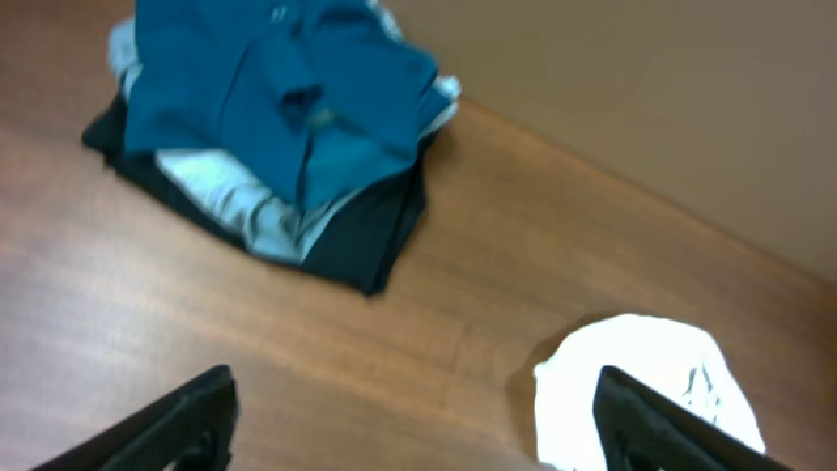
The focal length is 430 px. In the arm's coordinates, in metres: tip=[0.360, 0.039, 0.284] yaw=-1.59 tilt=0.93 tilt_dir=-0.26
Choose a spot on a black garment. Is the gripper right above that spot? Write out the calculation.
Black garment: at (361, 241)
Going straight down, the gripper lands at: (305, 421)
Offset right in the picture ≈ 0.029 m
Offset up in the picture ≈ 0.151 m
Picture right, in the arm's axes = (cos(yaw), sin(yaw)) = (cos(-1.59), sin(-1.59)) = (-0.019, -1.000)
Picture up, in the arm's axes = (-sin(yaw), cos(yaw)) = (1.000, -0.019)
Move = offset right * picture right + offset up * picture up = 0.029 * (-0.019, -1.000) + 0.151 * (1.000, -0.019) = (0.150, -0.032) m
Goal = tip + move = (0.360, 0.039) + (0.150, -0.032) = (0.510, 0.007) m
Length of the move = sqrt(0.150^2 + (-0.032)^2) = 0.153 m
Lined up (within 0.02 m)? 0.153 >= 0.02, so no
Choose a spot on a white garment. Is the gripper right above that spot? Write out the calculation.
White garment: at (661, 348)
Going straight down, the gripper lands at: (305, 421)
Offset right in the picture ≈ 0.357 m
Offset up in the picture ≈ 0.076 m
Picture right, in the arm's axes = (cos(yaw), sin(yaw)) = (cos(-1.59), sin(-1.59)) = (-0.019, -1.000)
Picture up, in the arm's axes = (-sin(yaw), cos(yaw)) = (1.000, -0.019)
Move = offset right * picture right + offset up * picture up = 0.357 * (-0.019, -1.000) + 0.076 * (1.000, -0.019) = (0.069, -0.358) m
Goal = tip + move = (0.360, 0.039) + (0.069, -0.358) = (0.429, -0.319) m
Length of the move = sqrt(0.069^2 + (-0.358)^2) = 0.365 m
Lined up (within 0.02 m)? 0.365 >= 0.02, so no
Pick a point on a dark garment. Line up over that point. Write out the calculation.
Dark garment: at (256, 63)
Going straight down, the gripper lands at: (305, 421)
Offset right in the picture ≈ -0.080 m
Offset up in the picture ≈ 0.264 m
Picture right, in the arm's axes = (cos(yaw), sin(yaw)) = (cos(-1.59), sin(-1.59)) = (-0.019, -1.000)
Picture up, in the arm's axes = (-sin(yaw), cos(yaw)) = (1.000, -0.019)
Move = offset right * picture right + offset up * picture up = -0.080 * (-0.019, -1.000) + 0.264 * (1.000, -0.019) = (0.266, 0.075) m
Goal = tip + move = (0.360, 0.039) + (0.266, 0.075) = (0.626, 0.114) m
Length of the move = sqrt(0.266^2 + 0.075^2) = 0.276 m
Lined up already (within 0.02 m)? 0.276 >= 0.02, so no
